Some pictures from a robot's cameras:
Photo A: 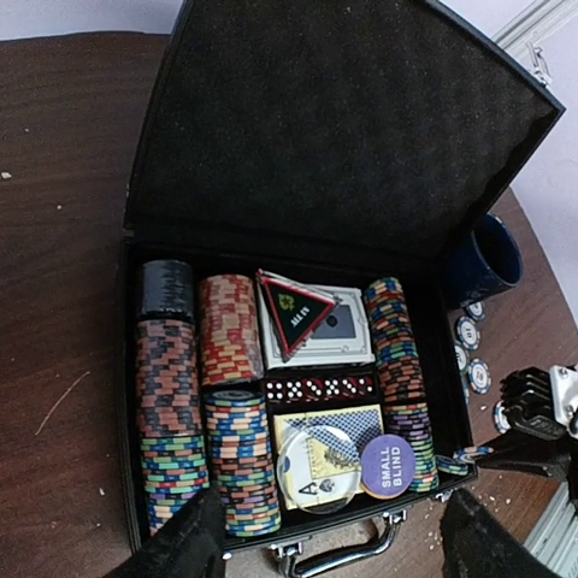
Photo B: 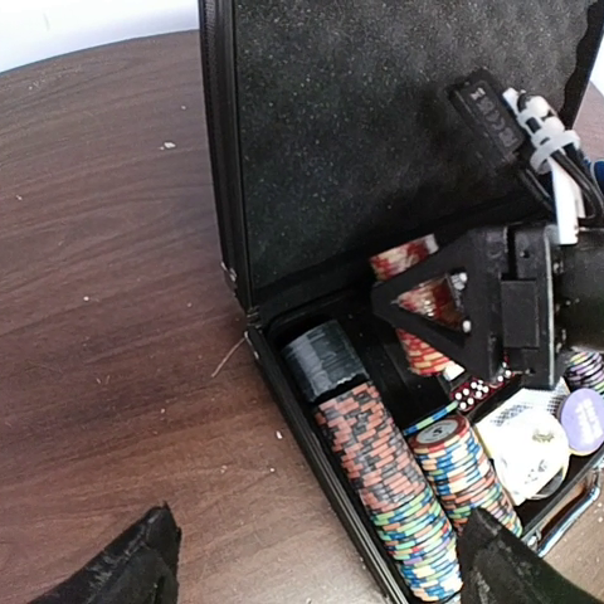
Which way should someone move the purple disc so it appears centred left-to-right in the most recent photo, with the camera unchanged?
left

